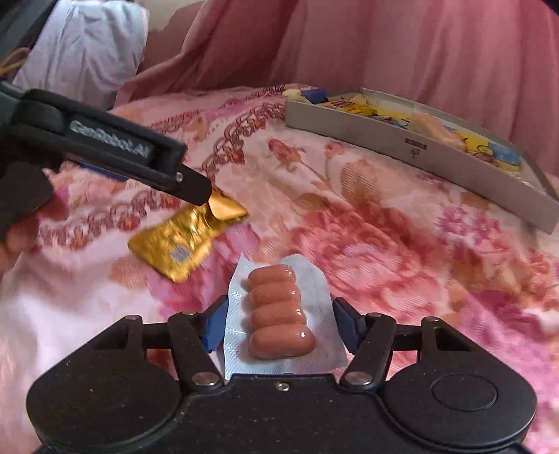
Tell me the distance between the camera and the surface at [159, 59]. Give it in mm.

818 millimeters

Is the surface at [395, 155] farther from the camera than the surface at [415, 245], or is it the other way around?

the surface at [395, 155]

From the camera, how far is the surface at [309, 81] (mm)?

545 millimeters

Let me know the depth of the surface at [241, 177]. Give it in mm.

275 millimeters

Distance of the surface at [355, 300] from the lens (mm)?

176 millimeters

i need the depth for the surface at [110, 199]
Give it in mm.

223 millimeters

